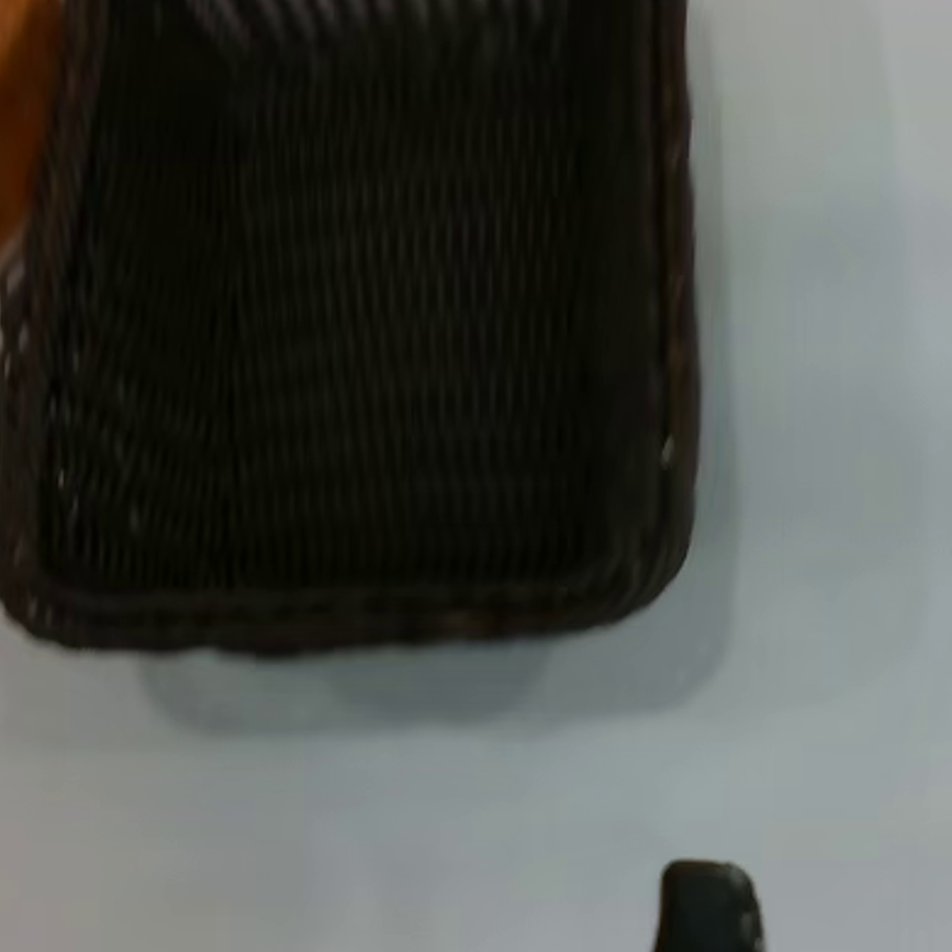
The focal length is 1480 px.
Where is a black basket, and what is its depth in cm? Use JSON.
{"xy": [349, 364], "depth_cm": 52.6}
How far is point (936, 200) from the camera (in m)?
0.514
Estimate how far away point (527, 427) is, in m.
0.505
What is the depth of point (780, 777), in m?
0.455
